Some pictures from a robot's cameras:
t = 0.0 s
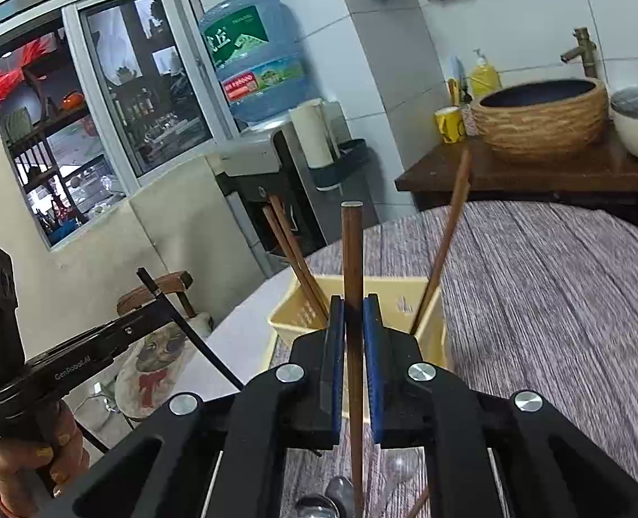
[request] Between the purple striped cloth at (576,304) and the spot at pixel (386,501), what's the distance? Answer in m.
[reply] Approx. 0.310 m.
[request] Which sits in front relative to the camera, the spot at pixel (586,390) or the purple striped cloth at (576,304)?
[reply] The spot at pixel (586,390).
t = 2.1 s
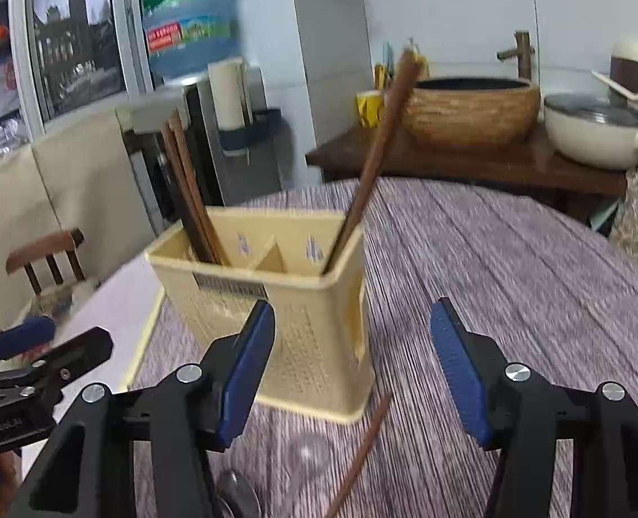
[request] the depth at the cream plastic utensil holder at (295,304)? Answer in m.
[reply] Approx. 0.183 m.
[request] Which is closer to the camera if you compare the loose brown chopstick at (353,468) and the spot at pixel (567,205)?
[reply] The loose brown chopstick at (353,468).
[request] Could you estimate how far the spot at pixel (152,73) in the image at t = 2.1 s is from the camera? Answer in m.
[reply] Approx. 0.935 m.
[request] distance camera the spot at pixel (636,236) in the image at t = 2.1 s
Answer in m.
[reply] Approx. 0.492 m.
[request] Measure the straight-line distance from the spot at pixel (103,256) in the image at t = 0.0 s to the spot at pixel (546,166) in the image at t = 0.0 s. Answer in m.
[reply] Approx. 1.202 m.
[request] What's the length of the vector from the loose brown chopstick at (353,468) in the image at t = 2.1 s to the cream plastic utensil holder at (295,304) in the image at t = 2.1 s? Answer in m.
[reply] Approx. 0.140 m.
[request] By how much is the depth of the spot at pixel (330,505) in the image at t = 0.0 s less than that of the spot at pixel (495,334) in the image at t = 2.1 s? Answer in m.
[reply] 0.041 m.
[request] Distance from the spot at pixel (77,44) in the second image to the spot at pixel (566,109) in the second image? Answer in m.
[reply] Approx. 1.344 m.
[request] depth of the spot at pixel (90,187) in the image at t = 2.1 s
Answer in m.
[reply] Approx. 0.850 m.
